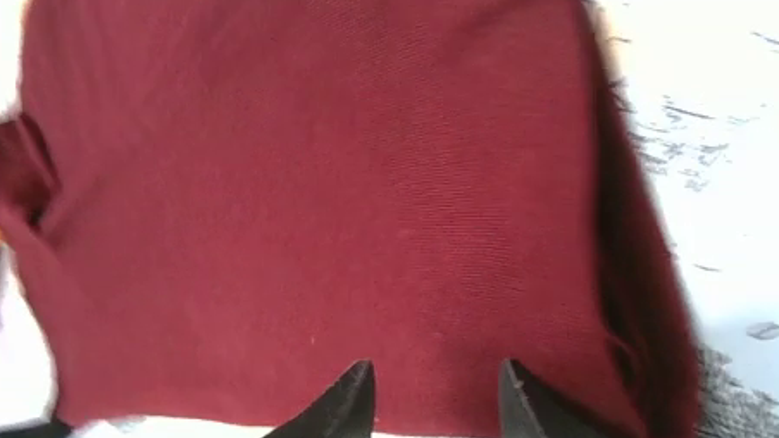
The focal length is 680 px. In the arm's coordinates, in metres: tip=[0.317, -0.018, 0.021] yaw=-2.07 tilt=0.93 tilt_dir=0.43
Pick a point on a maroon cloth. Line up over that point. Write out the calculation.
Maroon cloth: pixel (317, 138)
Spot straight below the gripper: (478, 357)
Error right in the image ≈ -0.062 m
Error up in the image ≈ 0.043 m
Image right, in the arm's axes = (cos(yaw), sin(yaw)) = (cos(-2.07), sin(-2.07)) = (-0.479, -0.878)
Image up, in the arm's axes = (-sin(yaw), cos(yaw)) = (0.878, -0.479)
Move = error right × image right + error up × image up = -0.062 × (-0.479, -0.878) + 0.043 × (0.878, -0.479) = (0.067, 0.034) m
Goal = tip + move = (0.317, -0.018) + (0.067, 0.034) = (0.384, 0.016) m
Length of the move = √(0.067² + 0.034²) = 0.075 m
Lined up already (within 0.02 m)? 0.075 ≥ 0.02, so no
